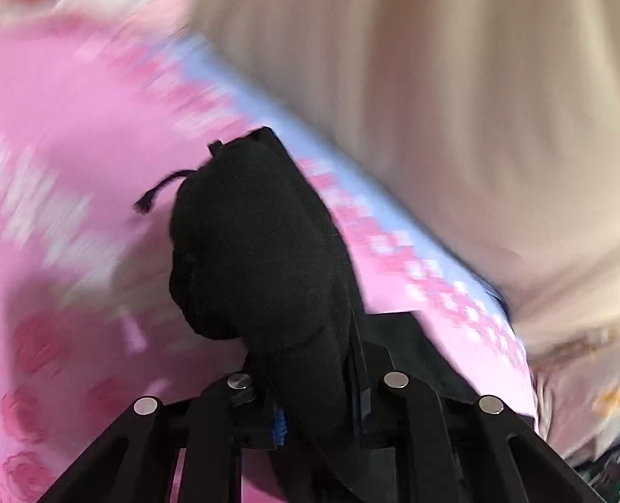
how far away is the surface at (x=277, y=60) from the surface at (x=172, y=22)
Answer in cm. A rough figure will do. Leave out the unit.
21
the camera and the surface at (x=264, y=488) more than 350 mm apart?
No.
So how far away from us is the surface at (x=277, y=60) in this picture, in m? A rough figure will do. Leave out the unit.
0.46
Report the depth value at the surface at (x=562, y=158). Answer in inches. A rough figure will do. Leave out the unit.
15
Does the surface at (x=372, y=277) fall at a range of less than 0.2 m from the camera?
No.
